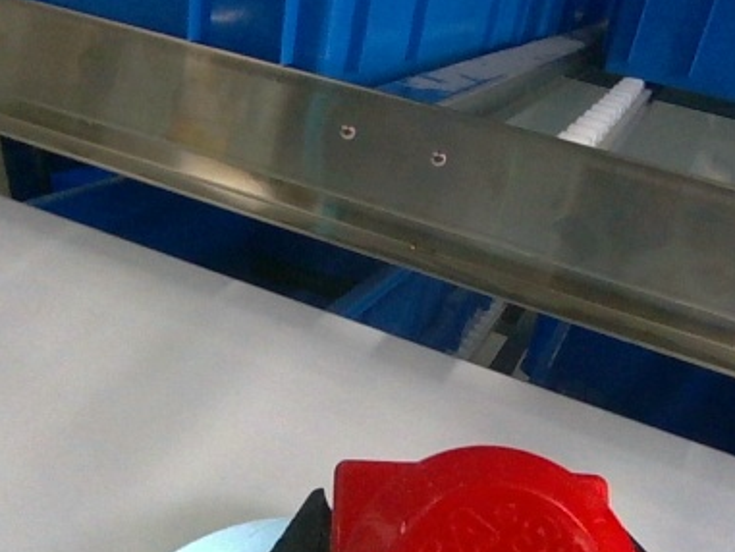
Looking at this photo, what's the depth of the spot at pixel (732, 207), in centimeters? 39.8
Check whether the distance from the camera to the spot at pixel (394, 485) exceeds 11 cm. No.
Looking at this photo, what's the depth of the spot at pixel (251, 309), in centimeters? 56.7
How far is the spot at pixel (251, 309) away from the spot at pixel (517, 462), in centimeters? 50.4
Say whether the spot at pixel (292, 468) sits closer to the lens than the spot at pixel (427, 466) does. No.
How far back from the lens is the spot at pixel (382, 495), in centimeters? 7.7
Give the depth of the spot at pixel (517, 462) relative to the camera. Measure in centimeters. 7.3
